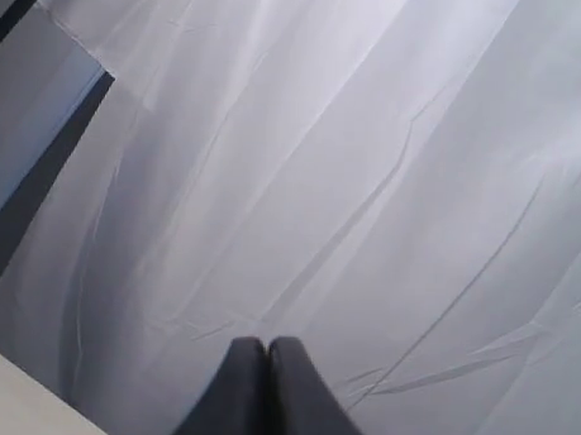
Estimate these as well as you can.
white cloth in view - Yes
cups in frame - No
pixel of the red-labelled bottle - Not visible
